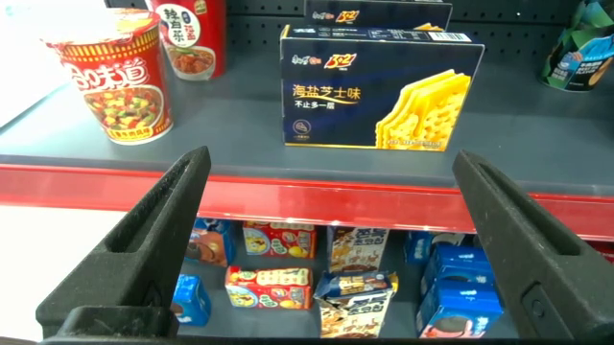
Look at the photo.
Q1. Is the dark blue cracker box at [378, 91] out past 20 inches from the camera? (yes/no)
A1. No

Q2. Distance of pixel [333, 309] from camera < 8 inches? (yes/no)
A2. No

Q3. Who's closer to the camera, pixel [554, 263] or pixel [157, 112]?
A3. Pixel [554, 263]

